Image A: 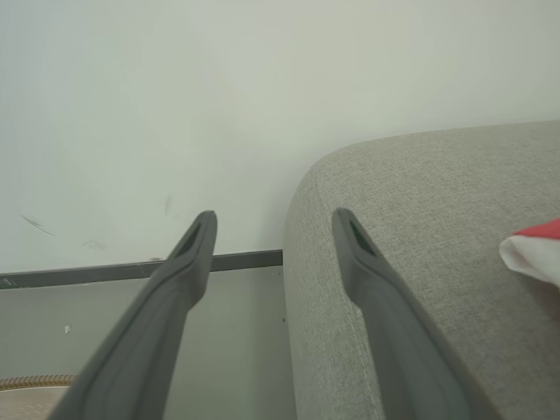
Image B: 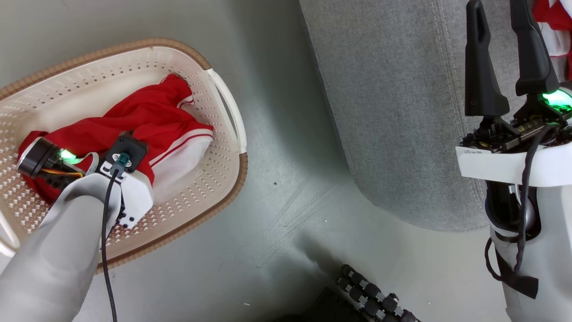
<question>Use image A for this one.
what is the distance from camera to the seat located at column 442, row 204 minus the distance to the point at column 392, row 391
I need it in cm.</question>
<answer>14.5 cm, approximately.</answer>
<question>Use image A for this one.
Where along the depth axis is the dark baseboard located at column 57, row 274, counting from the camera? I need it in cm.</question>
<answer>Maybe 57.5 cm.</answer>
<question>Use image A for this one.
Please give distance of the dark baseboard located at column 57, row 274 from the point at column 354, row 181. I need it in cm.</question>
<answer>Straight line: 63.5 cm.</answer>
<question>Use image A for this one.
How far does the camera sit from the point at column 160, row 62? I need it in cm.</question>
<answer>The point at column 160, row 62 sits about 34.3 cm away.</answer>
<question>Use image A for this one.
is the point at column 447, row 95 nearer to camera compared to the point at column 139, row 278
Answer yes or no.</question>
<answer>Yes.</answer>
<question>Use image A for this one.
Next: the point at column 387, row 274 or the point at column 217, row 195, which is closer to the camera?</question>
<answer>The point at column 387, row 274, by the look of it.</answer>
